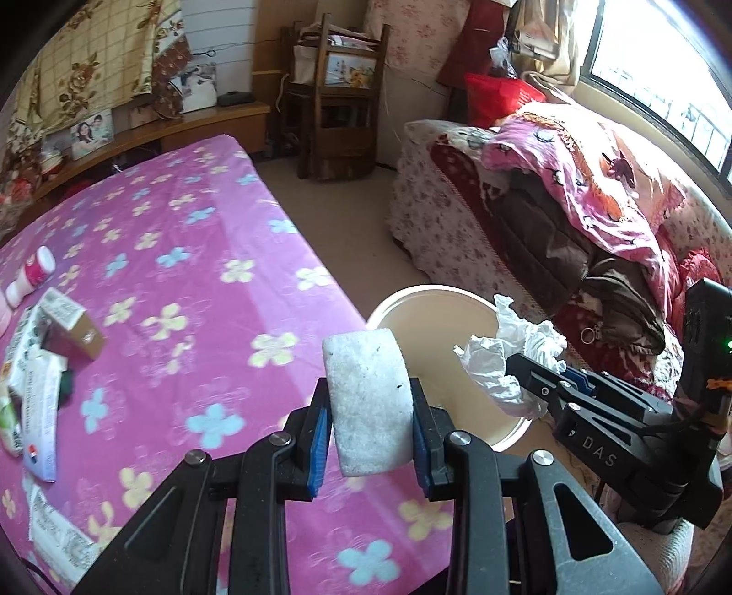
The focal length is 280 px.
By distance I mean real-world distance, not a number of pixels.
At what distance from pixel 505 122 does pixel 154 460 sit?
83.7 cm

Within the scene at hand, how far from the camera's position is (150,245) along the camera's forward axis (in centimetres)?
27.8

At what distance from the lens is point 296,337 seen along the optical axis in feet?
0.77

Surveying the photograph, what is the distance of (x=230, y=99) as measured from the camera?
1024 mm

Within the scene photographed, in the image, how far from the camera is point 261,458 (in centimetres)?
6.5

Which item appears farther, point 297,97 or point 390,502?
point 297,97

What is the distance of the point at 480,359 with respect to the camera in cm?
15.8

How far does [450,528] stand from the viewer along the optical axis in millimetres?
152

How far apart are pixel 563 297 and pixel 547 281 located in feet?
0.16

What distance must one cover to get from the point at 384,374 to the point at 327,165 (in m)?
1.38

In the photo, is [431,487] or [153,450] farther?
[153,450]

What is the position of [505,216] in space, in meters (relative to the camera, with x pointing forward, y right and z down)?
(0.527, 0.302, -0.211)

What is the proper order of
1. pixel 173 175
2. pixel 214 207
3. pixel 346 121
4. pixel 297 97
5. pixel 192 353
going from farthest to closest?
1. pixel 346 121
2. pixel 297 97
3. pixel 173 175
4. pixel 214 207
5. pixel 192 353

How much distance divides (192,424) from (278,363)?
0.09m

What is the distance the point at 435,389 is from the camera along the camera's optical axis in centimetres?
57.0

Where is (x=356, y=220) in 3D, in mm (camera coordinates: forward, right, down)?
(1128, -37, -391)

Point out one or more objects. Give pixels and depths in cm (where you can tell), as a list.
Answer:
- tissue [503, 361]: 15.3 cm
- wooden chair [337, 96]: 104.0 cm
- cream trash bin [428, 300]: 42.7 cm
- white foam block [366, 402]: 9.8 cm
- small white-and-pink bottle [29, 274]

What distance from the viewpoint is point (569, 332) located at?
48.1 centimetres
